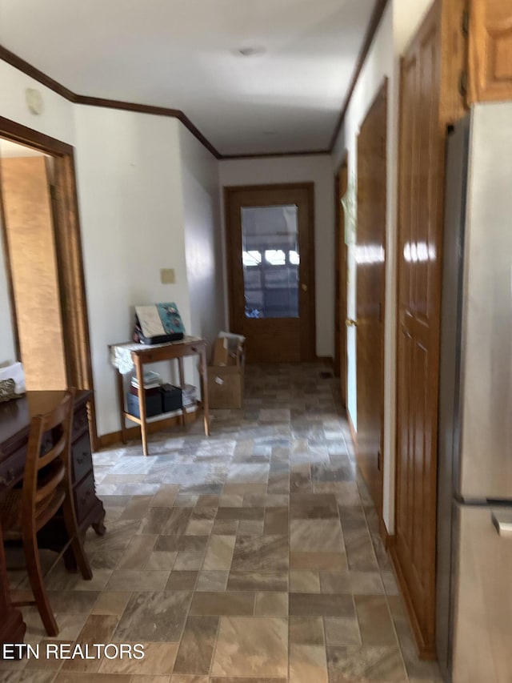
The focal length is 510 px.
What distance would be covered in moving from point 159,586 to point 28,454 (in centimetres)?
86

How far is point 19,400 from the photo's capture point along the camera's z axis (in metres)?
2.38

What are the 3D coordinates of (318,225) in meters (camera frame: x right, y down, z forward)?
(0.71, -1.33, 5.83)

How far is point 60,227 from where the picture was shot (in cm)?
342

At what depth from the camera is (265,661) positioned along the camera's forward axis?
1.76 metres

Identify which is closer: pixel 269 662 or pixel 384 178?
pixel 269 662

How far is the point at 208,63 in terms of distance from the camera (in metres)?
2.90

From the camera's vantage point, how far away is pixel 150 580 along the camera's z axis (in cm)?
221

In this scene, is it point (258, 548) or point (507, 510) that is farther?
point (258, 548)

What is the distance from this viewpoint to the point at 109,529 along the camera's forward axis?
2625mm

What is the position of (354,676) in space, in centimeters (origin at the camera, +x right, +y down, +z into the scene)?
(33, 111, 169)

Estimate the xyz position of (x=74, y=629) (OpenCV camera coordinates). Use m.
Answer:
(-0.70, 1.10, 1.95)

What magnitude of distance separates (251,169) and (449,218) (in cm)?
463

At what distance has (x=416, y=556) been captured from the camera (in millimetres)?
1854

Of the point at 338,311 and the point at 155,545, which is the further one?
the point at 338,311

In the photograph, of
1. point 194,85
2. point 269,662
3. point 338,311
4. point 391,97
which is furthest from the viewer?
point 338,311

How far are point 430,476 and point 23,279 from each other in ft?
9.63

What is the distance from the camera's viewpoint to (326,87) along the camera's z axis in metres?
3.40

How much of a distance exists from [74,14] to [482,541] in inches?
102

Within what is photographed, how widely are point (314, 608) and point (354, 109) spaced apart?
3003mm

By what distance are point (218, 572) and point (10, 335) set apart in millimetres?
1657

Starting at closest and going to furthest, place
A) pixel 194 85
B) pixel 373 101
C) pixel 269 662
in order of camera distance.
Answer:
1. pixel 269 662
2. pixel 373 101
3. pixel 194 85

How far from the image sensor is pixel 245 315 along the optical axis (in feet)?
20.1
